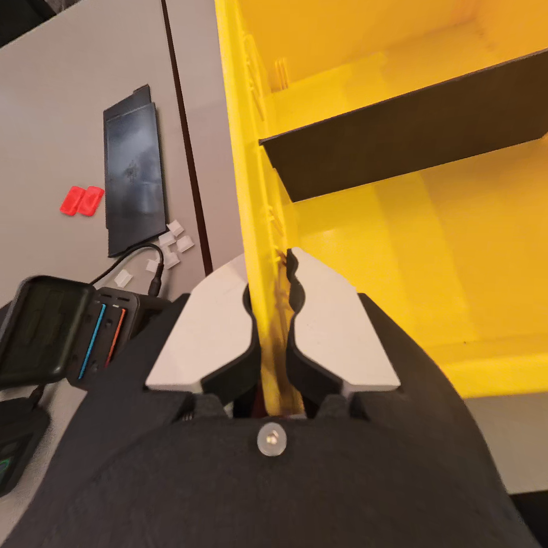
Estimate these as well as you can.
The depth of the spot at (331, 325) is 80 mm.
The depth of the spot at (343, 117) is 134 mm.
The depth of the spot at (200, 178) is 247 mm.
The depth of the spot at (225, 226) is 226 mm.
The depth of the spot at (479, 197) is 172 mm.
